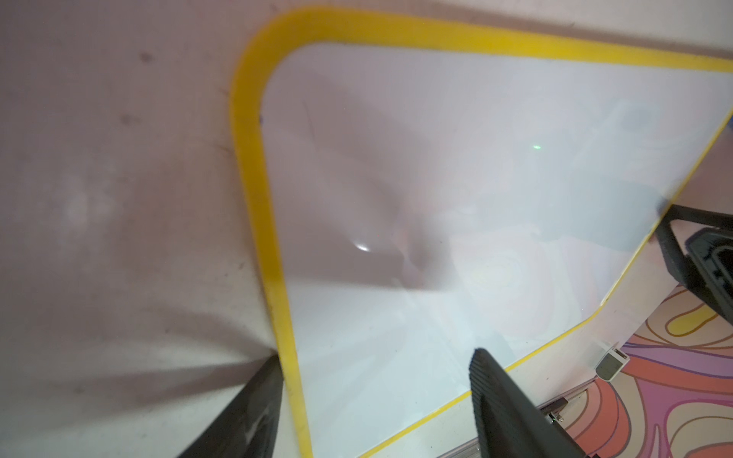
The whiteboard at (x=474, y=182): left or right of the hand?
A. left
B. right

B

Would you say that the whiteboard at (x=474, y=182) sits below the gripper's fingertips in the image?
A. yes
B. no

B

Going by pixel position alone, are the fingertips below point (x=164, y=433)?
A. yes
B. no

B

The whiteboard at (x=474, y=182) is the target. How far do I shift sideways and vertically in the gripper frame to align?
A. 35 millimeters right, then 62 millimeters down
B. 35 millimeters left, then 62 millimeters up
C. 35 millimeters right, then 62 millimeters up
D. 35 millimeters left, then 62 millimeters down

C

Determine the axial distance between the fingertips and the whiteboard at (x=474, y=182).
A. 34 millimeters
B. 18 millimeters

B

